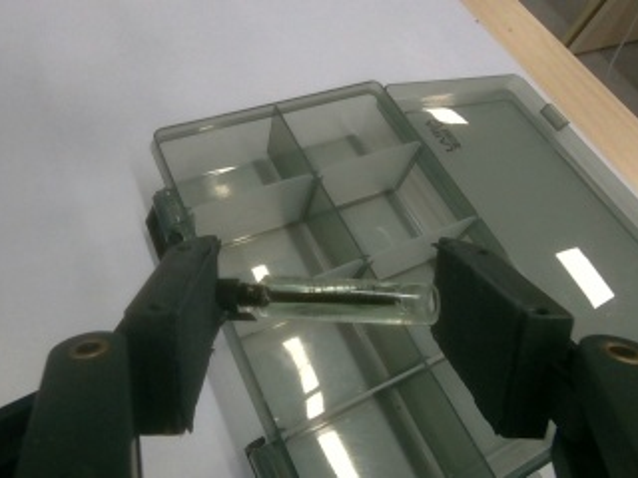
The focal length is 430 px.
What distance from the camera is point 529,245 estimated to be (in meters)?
0.263

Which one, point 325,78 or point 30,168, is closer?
point 30,168

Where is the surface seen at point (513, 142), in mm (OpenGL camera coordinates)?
(128, 64, -298)

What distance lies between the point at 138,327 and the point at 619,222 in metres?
0.306

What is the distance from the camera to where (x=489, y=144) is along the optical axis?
0.958 ft

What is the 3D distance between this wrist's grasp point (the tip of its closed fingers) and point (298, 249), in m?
0.116

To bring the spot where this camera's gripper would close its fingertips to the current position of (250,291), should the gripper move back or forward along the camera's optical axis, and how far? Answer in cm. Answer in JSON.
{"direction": "back", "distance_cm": 2.7}

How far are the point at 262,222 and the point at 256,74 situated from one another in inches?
4.98

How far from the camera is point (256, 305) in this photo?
3.36 inches

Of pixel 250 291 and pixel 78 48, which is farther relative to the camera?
pixel 78 48

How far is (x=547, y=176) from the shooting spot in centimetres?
29.0

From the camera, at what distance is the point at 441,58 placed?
1.106 ft

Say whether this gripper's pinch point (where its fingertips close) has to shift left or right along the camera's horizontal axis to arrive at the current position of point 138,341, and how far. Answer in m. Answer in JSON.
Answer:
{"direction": "left", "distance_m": 0.027}

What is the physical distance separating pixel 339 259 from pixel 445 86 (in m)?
0.151

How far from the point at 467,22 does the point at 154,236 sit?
1.031ft

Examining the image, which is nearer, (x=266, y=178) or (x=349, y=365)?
(x=349, y=365)

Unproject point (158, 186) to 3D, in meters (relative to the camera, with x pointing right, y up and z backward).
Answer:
(-0.088, 0.029, -0.232)

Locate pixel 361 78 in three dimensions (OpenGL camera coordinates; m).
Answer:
(0.029, 0.113, -0.308)

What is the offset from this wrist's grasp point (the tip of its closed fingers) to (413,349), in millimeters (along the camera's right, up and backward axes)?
(37, -37, -61)

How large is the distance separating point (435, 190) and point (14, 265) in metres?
0.212

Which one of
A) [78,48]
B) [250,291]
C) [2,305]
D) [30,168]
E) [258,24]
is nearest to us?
[250,291]

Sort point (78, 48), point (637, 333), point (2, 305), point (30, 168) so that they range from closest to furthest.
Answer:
point (2, 305), point (30, 168), point (637, 333), point (78, 48)

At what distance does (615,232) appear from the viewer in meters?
0.279

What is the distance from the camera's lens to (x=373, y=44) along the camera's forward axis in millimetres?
329

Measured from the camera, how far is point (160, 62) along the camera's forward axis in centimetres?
27.8

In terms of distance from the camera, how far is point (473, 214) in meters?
0.213

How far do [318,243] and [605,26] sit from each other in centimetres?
164.1
